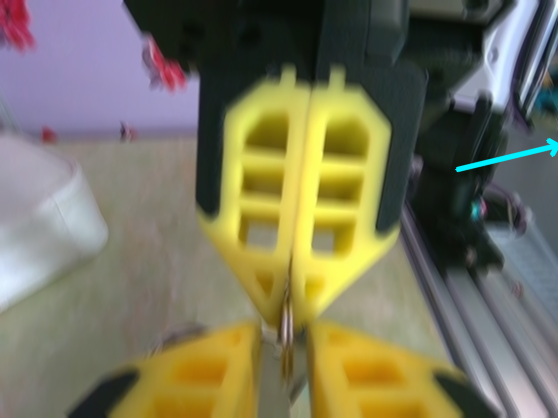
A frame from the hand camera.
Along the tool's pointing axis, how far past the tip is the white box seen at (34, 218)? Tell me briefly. Roughly 209 mm ahead of the tips.
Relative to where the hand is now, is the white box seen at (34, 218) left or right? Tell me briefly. Left, no doubt.
